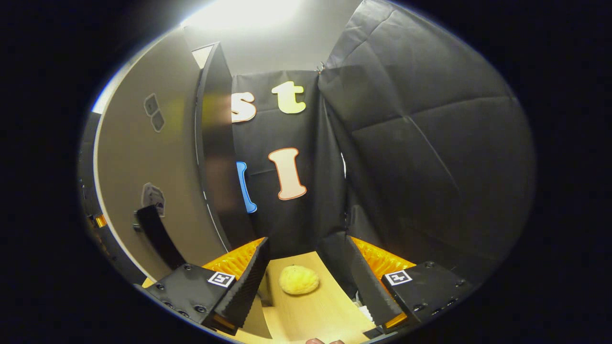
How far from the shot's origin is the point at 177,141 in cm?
18.4

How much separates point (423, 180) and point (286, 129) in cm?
70.7

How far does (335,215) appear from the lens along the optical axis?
88.6cm

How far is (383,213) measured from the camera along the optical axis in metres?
0.583

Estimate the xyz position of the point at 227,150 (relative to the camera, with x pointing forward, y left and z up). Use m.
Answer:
(0.446, 0.258, 0.094)

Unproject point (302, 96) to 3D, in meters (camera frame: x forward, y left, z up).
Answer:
(0.821, 0.029, 0.542)

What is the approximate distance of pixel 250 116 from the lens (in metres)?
0.740

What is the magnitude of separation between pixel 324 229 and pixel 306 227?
0.118 meters

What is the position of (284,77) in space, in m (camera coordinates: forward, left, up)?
(0.789, 0.149, 0.707)

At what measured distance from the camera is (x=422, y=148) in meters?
0.299

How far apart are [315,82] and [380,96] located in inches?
25.29

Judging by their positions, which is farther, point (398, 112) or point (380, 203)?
point (380, 203)

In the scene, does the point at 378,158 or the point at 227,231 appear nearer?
the point at 227,231

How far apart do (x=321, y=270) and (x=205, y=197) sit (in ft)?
2.232

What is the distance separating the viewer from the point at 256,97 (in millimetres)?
747

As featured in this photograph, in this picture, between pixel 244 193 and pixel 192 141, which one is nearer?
pixel 192 141

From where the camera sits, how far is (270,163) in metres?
0.791

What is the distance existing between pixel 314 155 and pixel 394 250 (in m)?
0.693

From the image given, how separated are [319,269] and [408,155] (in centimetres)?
70.4

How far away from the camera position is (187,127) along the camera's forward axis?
21.1 cm

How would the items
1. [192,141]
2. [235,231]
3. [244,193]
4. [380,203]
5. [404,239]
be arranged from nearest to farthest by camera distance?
[192,141] < [235,231] < [404,239] < [380,203] < [244,193]

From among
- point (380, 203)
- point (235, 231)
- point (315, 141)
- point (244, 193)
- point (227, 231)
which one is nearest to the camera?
point (227, 231)

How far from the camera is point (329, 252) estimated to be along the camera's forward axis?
900 mm
